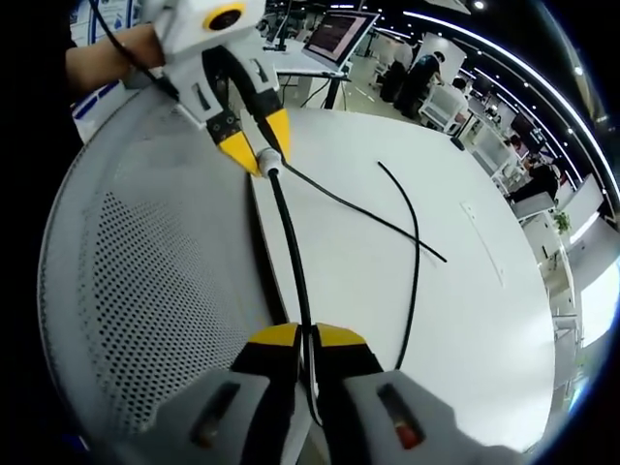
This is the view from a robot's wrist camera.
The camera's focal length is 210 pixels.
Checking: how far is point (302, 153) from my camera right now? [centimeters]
Looks like 43 cm.
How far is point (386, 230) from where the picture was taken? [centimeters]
About 36 cm from the camera.
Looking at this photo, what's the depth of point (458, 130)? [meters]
About 2.11 m from the camera.
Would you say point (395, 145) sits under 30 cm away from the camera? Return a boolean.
False
